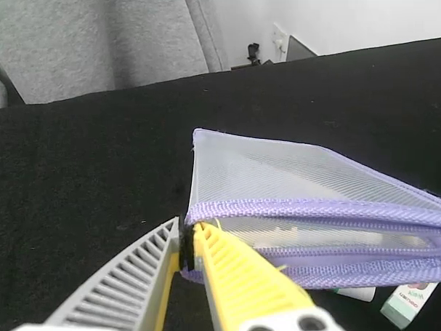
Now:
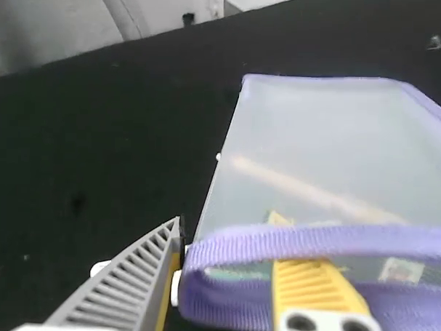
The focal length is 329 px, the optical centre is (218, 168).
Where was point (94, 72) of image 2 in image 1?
[193, 96]
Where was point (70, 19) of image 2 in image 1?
[171, 49]
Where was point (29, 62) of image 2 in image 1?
[131, 79]
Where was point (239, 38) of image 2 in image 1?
[314, 81]
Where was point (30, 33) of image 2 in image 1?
[137, 57]
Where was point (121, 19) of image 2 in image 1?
[210, 52]
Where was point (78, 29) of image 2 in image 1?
[175, 57]
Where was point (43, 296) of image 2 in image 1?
hidden
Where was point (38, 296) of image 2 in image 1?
hidden
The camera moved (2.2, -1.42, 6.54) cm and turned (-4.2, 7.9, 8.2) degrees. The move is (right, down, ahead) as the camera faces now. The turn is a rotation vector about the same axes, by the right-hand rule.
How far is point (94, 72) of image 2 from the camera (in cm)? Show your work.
In image 1: (193, 96)
Lens distortion: small
Corrected for the turn = (193, 96) rotated by (4.2, -7.9, -8.2) degrees = (133, 76)
Shift in x = 133 - 94 = 39 px
Pixels from centre = 133 - 218 = -85 px
Depth = (focal length · move right - pixels from centre · move ahead) / shift = (329 · 2.2 - (-85) · 6.54) / 39 = (723.8 - (-555.9)) / 39 = 1279.7 / 39 = 32.8 cm
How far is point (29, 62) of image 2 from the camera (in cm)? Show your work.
In image 1: (131, 79)
Lens distortion: small
Corrected for the turn = (131, 79) rotated by (4.2, -7.9, -8.2) degrees = (63, 65)
Shift in x = 63 - 29 = 34 px
Pixels from centre = 63 - 218 = -155 px
Depth = (focal length · move right - pixels from centre · move ahead) / shift = (329 · 2.2 - (-155) · 6.54) / 34 = (723.8 - (-1013.7)) / 34 = 1737.5 / 34 = 51.1 cm
